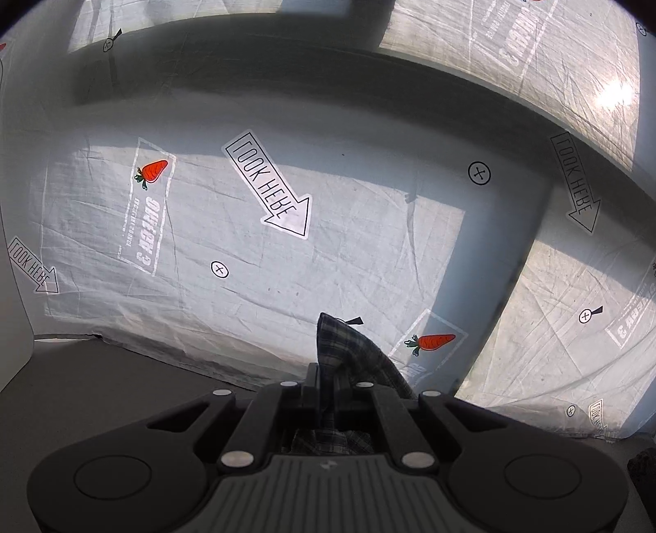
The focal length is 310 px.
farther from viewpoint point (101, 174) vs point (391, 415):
point (101, 174)
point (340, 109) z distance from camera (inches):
11
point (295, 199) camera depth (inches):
14
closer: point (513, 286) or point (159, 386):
point (513, 286)
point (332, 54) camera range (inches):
10
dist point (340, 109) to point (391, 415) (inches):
13
